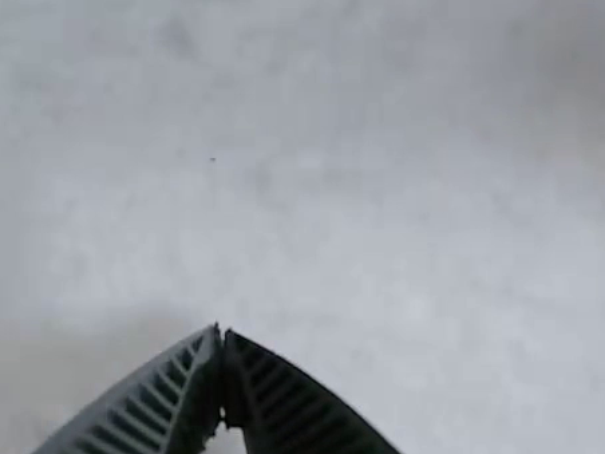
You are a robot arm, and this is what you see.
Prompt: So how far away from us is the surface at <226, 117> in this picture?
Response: 14.3 centimeters.

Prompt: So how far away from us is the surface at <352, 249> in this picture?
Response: 14.0 centimeters.

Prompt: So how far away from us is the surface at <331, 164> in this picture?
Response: 14.1 centimeters.

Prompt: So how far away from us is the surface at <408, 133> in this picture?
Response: 14.1 centimeters.

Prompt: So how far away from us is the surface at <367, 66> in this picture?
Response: 14.3 centimeters.

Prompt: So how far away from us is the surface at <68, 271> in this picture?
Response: 14.0 centimeters.

